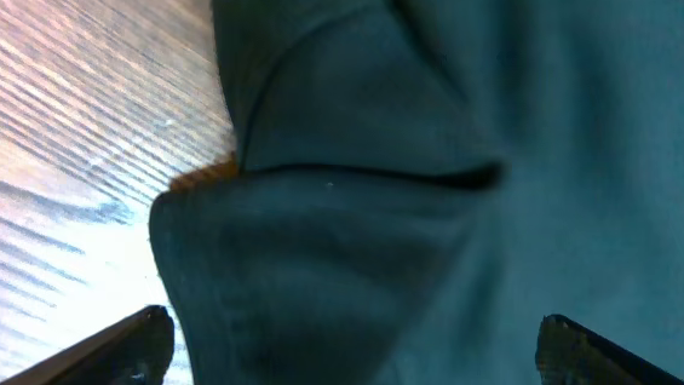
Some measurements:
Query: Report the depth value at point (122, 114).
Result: Maybe 4.9 in.
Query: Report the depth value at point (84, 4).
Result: Maybe 4.5 in.
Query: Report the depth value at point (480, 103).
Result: Maybe 5.4 in.
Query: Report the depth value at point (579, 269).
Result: Maybe 6.4 in.
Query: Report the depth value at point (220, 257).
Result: Maybe 5.6 in.
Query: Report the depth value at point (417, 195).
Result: Maybe 5.6 in.
